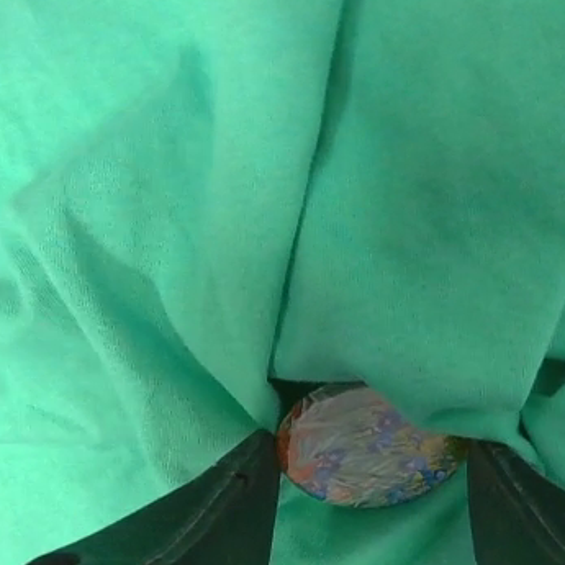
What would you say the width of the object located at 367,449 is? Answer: 3.6 cm.
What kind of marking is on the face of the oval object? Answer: It has a mottled, multicoloured pattern with patches of blue and orange on a greyish background.
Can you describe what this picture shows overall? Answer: Rumpled green fabric fills most of the view. Near the bottom, two dark gripper fingers are on either side of a shiny oval object with a multicoloured surface. Part of the fabric hangs over the object's upper edge.
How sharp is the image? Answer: The image is somewhat soft, so fine details are not crisp.
